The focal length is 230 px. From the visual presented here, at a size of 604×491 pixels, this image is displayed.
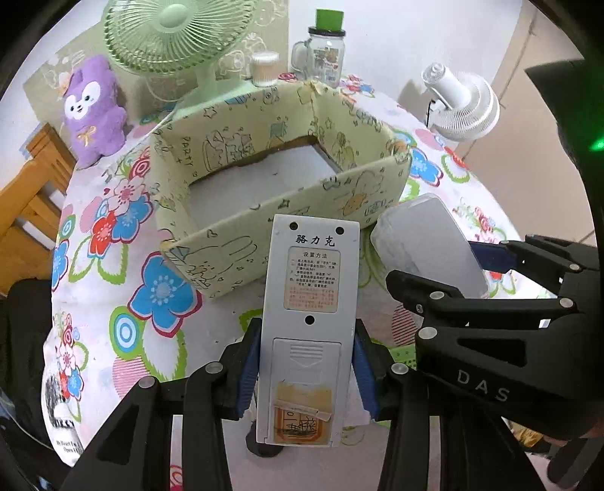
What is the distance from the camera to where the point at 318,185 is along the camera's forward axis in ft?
0.439

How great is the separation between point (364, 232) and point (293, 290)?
0.518 ft

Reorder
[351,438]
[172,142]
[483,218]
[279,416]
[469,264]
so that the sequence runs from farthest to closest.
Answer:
[483,218]
[172,142]
[351,438]
[469,264]
[279,416]

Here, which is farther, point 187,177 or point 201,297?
point 187,177

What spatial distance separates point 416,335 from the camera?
0.075 m

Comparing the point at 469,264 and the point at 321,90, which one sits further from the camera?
the point at 321,90

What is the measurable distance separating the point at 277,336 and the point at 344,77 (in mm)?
590

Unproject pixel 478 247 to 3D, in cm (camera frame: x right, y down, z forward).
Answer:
(11.8, -1.1, 12.5)

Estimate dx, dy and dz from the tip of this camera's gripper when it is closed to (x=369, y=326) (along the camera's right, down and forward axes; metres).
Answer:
(0.060, 0.022, 0.070)

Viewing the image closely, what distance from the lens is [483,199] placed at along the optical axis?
0.929ft

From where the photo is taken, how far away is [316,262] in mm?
108

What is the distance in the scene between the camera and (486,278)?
12.3 centimetres

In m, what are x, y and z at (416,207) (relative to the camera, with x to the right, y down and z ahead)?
(0.073, -0.037, 0.135)

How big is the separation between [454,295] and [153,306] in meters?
0.246

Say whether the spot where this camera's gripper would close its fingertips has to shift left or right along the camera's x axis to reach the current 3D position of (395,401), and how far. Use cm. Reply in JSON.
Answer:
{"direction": "right", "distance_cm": 3.0}

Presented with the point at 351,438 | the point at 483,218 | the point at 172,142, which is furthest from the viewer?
the point at 483,218

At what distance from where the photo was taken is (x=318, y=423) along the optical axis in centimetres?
9.4

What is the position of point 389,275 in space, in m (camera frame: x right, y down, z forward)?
(0.051, 0.007, 0.132)

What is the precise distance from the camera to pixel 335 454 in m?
0.151

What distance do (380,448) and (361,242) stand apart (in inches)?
8.15

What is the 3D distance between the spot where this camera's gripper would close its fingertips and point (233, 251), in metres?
0.064

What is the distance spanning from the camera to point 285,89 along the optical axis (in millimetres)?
198

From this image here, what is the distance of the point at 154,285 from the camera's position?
7.99 inches

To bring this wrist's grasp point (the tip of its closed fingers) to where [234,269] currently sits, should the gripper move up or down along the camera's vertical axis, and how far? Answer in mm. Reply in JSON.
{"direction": "up", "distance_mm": 30}

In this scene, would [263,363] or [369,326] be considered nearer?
[263,363]

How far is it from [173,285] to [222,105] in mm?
187

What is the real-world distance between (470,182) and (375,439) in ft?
1.270
